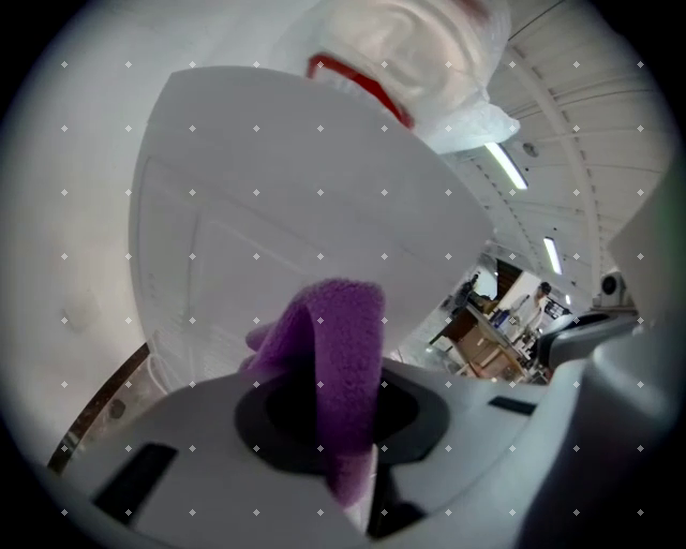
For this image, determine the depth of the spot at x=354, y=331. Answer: About 6.7 centimetres from the camera.
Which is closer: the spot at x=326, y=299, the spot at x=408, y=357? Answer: The spot at x=326, y=299 sits closer.
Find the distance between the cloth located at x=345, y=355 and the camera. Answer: Maybe 6.6 centimetres.
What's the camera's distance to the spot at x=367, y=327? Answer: Around 6.7 centimetres.
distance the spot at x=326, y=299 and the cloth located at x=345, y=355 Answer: Somewhere around 2.6 centimetres.
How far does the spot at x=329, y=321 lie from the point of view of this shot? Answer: About 6.7 centimetres from the camera.
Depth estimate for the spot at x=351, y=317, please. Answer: Around 6.8 centimetres.
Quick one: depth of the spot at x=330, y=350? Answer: Somewhere near 6.6 centimetres.
